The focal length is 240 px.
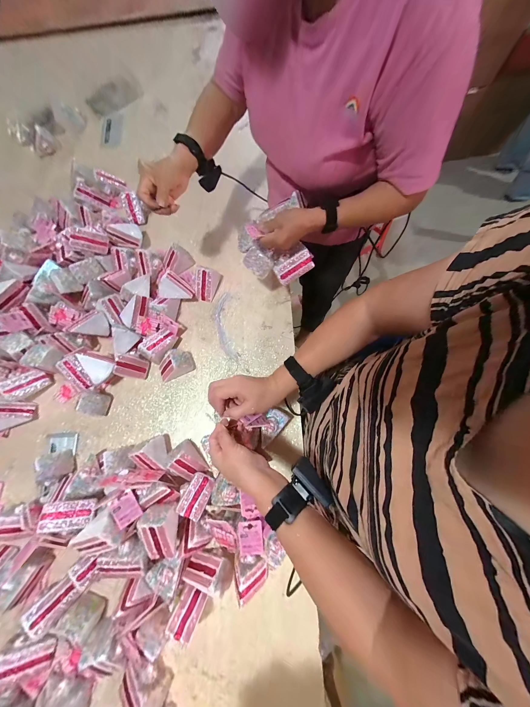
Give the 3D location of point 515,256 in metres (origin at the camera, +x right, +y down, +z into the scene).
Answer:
(0.181, -0.070, 0.170)

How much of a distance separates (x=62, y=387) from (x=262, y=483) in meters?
0.602

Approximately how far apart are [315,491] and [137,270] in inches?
28.35

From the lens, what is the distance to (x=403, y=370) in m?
0.223

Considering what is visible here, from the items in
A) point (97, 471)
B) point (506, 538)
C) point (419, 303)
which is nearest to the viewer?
point (506, 538)

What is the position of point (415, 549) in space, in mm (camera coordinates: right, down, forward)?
(111, 145, 174)

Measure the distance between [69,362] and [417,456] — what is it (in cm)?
72.0

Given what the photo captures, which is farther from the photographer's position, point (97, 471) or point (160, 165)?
point (97, 471)

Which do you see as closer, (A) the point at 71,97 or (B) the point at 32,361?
(B) the point at 32,361

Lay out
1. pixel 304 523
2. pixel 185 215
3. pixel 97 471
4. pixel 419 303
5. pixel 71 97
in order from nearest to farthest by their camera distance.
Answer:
pixel 419 303 < pixel 304 523 < pixel 97 471 < pixel 185 215 < pixel 71 97

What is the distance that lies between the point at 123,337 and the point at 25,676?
0.684 m

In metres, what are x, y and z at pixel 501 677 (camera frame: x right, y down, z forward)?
(0.128, 0.174, 0.127)

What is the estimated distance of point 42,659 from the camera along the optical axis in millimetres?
457

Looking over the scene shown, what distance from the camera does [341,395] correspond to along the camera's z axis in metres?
0.345

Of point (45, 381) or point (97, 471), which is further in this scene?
point (45, 381)

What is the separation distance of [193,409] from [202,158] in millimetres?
563

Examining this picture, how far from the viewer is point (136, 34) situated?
2.688ft

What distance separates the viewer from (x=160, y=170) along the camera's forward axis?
1.502ft

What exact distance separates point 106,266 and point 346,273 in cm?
74.6

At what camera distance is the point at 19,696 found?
439 mm

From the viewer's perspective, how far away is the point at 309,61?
37.2 centimetres

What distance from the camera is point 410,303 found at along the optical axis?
0.272 metres

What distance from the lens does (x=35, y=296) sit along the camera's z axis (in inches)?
23.02
